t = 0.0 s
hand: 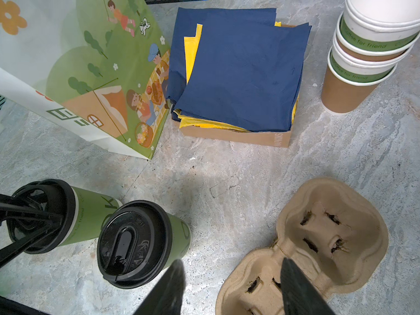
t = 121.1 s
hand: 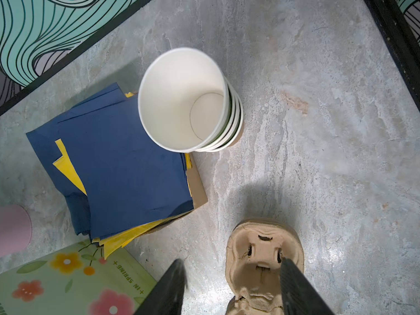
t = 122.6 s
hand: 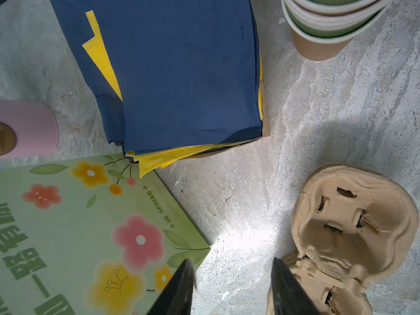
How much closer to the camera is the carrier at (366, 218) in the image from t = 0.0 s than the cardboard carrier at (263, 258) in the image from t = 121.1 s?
8.0 cm
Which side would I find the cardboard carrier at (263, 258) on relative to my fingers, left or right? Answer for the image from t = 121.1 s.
right
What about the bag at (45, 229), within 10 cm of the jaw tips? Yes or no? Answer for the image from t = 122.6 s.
no
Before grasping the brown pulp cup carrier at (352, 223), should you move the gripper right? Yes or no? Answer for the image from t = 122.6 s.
yes
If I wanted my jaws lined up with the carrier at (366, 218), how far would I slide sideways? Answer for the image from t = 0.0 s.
right: 16.0 cm
